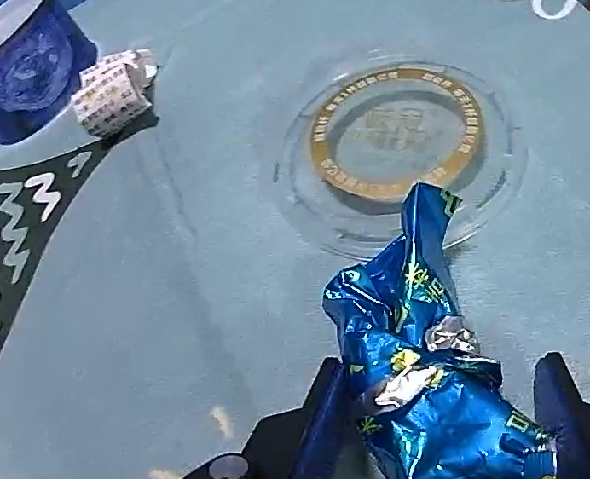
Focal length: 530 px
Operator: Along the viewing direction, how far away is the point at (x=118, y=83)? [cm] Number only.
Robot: 20.7
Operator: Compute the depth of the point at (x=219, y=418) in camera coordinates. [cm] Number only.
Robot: 14.3
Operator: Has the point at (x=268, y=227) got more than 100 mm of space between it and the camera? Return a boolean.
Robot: True
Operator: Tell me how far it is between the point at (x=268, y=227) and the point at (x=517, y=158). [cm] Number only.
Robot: 8.3
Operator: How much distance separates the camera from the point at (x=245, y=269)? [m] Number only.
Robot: 0.166
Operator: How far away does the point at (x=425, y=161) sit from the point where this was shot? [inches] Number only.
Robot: 6.4
